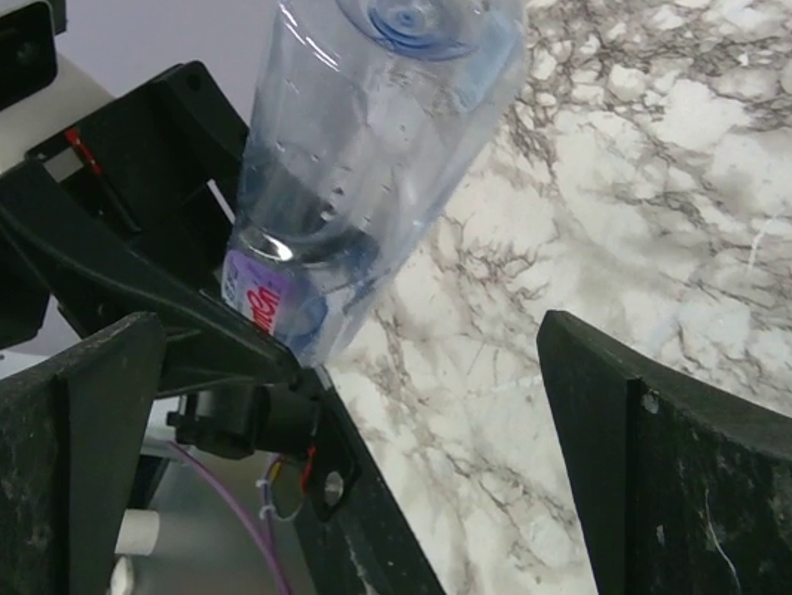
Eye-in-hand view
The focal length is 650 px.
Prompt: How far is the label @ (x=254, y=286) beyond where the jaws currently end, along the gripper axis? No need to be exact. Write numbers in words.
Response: three centimetres

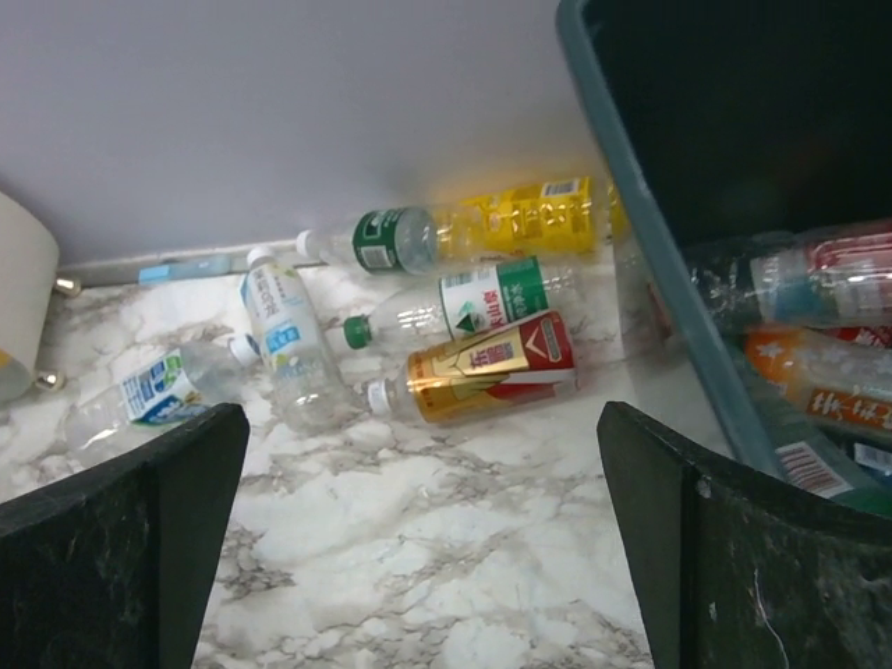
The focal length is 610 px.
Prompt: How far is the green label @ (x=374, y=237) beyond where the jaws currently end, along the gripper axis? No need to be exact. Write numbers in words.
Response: thirty-six centimetres

